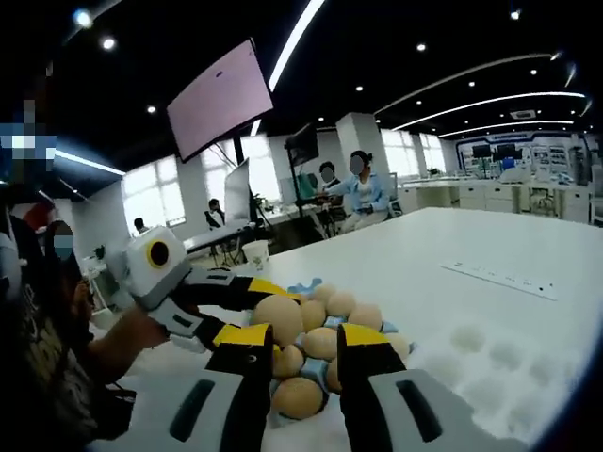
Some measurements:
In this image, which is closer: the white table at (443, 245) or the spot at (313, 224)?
The white table at (443, 245).

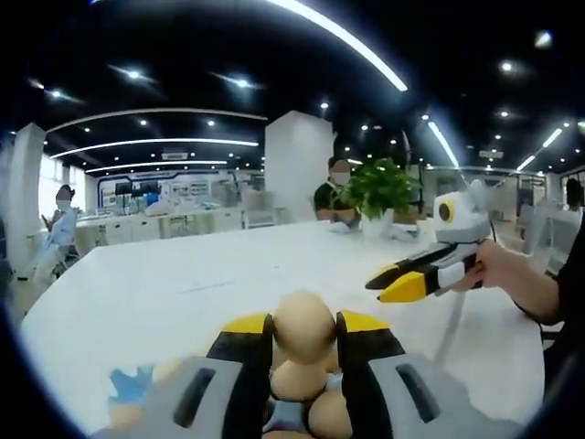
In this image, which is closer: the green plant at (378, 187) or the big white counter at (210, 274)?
The big white counter.

